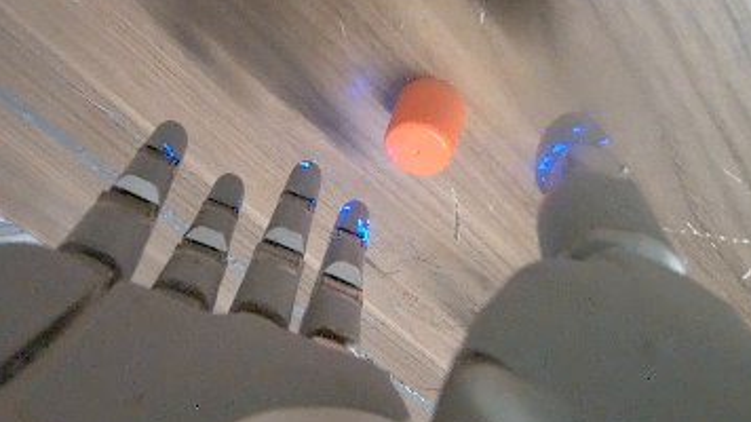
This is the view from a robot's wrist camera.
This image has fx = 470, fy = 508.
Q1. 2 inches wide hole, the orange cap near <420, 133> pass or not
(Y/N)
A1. Y

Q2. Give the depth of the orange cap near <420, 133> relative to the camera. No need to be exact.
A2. 17 centimeters

